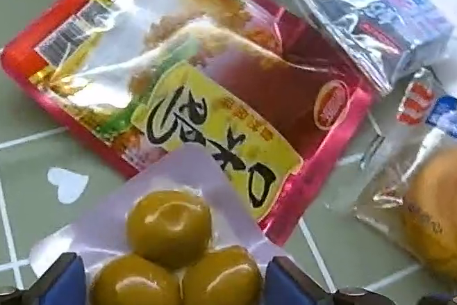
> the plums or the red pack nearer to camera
The plums
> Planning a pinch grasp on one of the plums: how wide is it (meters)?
0.027 meters
